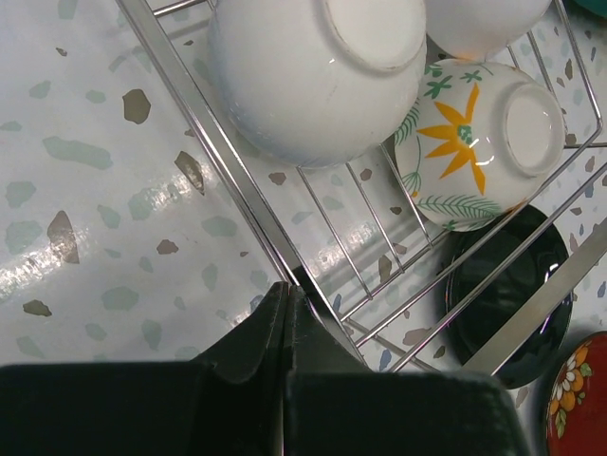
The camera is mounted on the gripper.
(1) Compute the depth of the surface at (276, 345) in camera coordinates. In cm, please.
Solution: 8.6
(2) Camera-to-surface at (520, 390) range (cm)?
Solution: 32.5
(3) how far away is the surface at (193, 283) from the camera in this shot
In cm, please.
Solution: 21.6
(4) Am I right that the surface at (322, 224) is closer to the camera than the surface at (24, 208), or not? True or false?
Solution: False
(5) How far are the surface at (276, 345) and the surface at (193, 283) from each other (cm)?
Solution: 14.3
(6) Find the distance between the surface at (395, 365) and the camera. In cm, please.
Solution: 24.9
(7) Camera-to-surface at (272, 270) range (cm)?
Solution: 23.6
